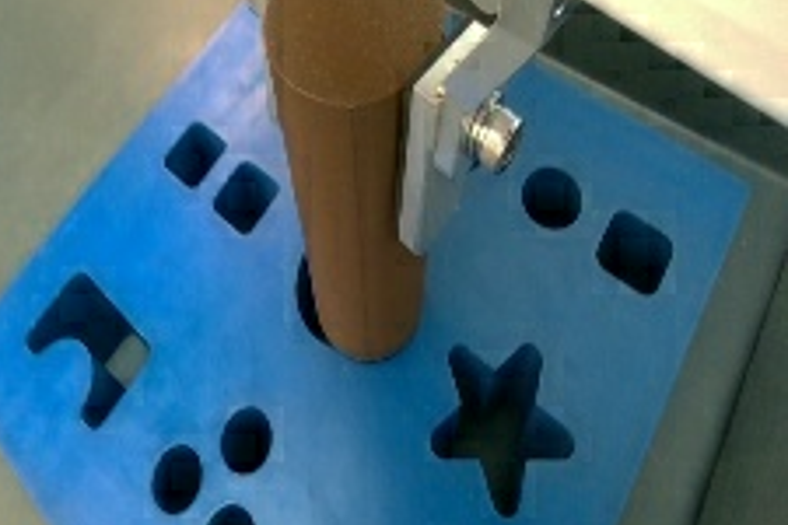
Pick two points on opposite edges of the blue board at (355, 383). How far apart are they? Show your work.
Real size ≈ 23.9 cm
Edges: (39, 254), (628, 496)
Apparent size = sqrt((628 - 39)^2 + (496 - 254)^2) = 637 px
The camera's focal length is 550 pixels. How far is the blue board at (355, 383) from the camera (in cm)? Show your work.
Distance from the camera = focal length * real size / apparent size = 550 * 23.9 / 637 = 20.6 cm
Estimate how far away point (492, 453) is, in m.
0.219
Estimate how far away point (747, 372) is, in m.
0.222
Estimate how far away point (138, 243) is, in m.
0.235
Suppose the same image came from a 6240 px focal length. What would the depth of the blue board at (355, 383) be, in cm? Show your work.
Distance from the camera = focal length * real size / apparent size = 6240 * 23.9 / 637 = 234.1 cm
